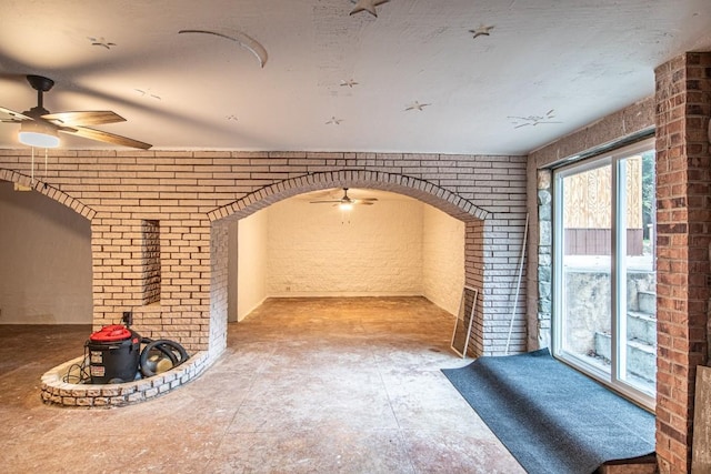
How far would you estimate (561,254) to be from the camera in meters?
4.42

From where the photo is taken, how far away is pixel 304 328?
20.8 ft

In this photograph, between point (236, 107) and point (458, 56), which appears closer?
point (458, 56)

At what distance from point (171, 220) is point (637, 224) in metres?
4.61

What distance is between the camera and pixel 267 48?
6.81 feet

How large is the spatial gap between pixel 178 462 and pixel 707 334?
3182 mm

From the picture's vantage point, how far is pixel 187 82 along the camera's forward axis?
8.34 ft

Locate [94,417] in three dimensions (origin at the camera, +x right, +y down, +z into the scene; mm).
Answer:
(-2095, 1457, 3193)

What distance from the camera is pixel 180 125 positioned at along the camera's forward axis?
3568 mm

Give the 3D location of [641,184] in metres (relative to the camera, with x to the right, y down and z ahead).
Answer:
(2.38, -0.43, 3.30)

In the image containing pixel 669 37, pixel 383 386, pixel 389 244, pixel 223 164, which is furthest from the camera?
pixel 389 244

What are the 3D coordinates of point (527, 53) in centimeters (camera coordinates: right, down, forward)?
(93, -99, 215)

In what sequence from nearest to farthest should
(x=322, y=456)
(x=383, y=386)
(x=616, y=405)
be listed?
(x=322, y=456)
(x=616, y=405)
(x=383, y=386)

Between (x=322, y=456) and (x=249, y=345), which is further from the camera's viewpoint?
(x=249, y=345)

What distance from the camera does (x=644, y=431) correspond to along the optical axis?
270cm

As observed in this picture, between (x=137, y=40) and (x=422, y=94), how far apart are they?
5.76 feet

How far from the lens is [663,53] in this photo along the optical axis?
7.09 feet

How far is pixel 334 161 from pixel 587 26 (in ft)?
9.95

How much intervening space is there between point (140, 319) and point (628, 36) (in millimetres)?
4928

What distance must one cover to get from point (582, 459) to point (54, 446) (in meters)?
3.50

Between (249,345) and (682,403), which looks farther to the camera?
(249,345)

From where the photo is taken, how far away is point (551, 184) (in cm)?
449

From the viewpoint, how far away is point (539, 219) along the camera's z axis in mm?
4492
